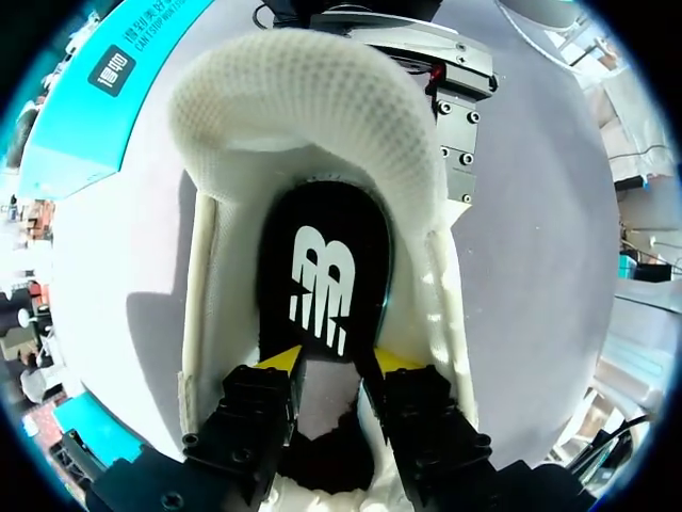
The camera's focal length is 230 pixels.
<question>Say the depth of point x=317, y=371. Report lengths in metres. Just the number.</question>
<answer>0.141</answer>
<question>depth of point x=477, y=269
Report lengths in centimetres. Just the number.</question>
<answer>13.3</answer>
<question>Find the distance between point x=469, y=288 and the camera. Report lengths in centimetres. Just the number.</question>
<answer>13.4</answer>
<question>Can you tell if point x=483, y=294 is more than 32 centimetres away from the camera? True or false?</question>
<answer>false</answer>
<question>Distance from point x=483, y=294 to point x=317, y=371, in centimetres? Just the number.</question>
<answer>12.7</answer>
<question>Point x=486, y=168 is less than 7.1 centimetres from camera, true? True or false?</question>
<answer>false</answer>
